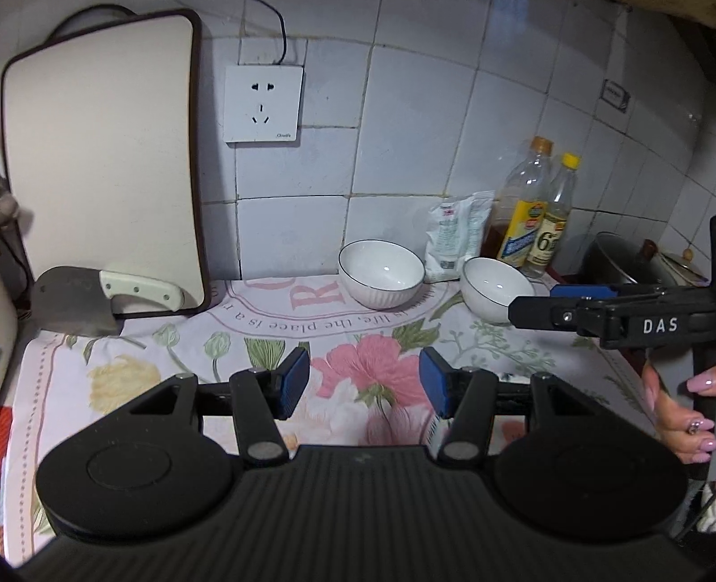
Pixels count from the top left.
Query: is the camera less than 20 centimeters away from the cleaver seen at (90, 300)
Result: nope
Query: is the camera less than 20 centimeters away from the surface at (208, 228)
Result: nope
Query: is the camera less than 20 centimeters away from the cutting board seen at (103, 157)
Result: nope
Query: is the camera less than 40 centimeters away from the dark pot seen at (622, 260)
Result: nope
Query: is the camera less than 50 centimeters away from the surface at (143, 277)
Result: yep
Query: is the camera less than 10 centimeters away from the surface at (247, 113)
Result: nope
